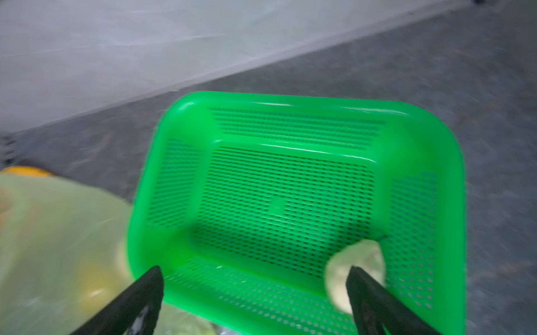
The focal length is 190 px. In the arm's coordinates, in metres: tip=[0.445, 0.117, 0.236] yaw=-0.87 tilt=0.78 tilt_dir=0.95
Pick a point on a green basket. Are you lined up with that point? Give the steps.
Green basket: at (277, 178)
Spot straight below the gripper: (292, 242)
Offset right in the image ≈ -0.022 m
Offset up in the image ≈ 0.097 m
Image right, in the arm's axes = (cos(yaw), sin(yaw)) = (cos(-0.87), sin(-0.87)) = (0.645, -0.764)
Image up, in the arm's axes = (-sin(yaw), cos(yaw)) = (0.764, 0.645)
Move = offset right × image right + offset up × image up = -0.022 × (0.645, -0.764) + 0.097 × (0.764, 0.645) = (0.060, 0.079) m
Goal = tip + move = (0.445, 0.117) + (0.060, 0.079) = (0.505, 0.196) m
Length of the move = √(0.060² + 0.079²) = 0.099 m
Lined up (within 0.02 m)? 0.099 ≥ 0.02, so no
